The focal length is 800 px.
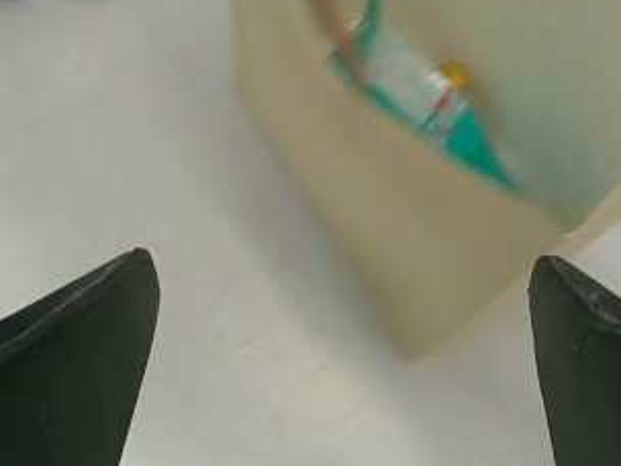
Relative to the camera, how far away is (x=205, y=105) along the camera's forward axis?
51.8cm

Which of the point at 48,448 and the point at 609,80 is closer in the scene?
the point at 48,448

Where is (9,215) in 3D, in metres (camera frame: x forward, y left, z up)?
(0.492, 0.179, 0.011)

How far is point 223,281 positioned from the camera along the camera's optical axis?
19.09 inches

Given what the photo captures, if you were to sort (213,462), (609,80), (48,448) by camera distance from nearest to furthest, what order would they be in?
(48,448), (609,80), (213,462)

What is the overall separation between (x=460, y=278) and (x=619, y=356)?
231mm

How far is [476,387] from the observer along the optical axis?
0.471 m

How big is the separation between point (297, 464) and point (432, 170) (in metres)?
0.253

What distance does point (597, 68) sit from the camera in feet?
1.260

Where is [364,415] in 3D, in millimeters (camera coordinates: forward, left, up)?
(465, -32, -104)

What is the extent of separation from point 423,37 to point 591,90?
14.2 centimetres

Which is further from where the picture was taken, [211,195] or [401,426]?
[211,195]

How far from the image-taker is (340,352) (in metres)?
0.475

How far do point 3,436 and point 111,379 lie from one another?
3.6 cm

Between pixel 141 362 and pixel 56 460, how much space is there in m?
0.040

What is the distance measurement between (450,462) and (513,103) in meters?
0.212

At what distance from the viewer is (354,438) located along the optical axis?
18.16 inches

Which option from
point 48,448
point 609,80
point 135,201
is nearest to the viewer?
point 48,448

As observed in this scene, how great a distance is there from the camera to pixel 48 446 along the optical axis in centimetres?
10.7

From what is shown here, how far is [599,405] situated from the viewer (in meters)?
0.106

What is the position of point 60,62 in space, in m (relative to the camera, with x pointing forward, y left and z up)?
(0.523, 0.160, 0.110)

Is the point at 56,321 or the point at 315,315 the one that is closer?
the point at 56,321

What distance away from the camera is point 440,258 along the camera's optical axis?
1.050 ft
